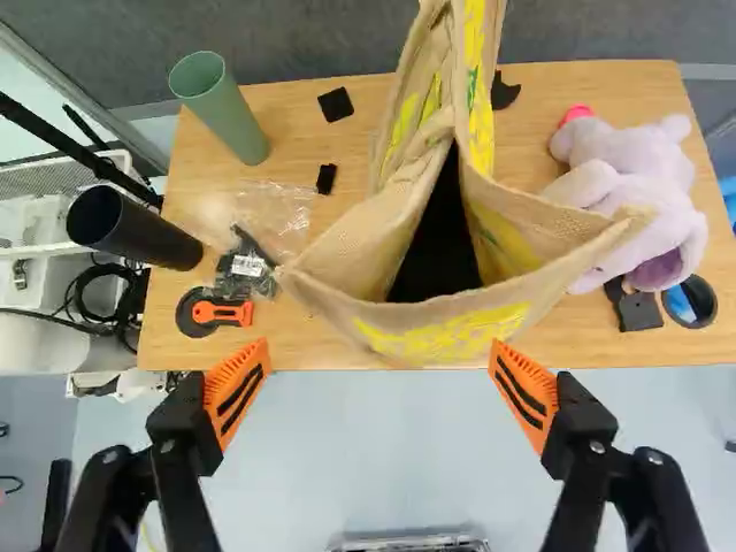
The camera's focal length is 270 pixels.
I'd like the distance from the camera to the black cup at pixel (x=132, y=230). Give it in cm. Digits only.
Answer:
36.2
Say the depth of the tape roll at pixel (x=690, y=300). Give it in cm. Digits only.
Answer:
42.8
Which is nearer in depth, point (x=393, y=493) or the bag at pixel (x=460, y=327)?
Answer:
bag at pixel (x=460, y=327)
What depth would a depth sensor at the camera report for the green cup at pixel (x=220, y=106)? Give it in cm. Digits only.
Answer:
40.1
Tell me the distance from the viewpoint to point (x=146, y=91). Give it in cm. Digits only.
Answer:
61.6
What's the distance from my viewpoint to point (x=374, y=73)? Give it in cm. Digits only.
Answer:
58.9
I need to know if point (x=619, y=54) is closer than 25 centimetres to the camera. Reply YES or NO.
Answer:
NO
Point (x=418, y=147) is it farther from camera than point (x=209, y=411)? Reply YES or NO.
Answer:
YES
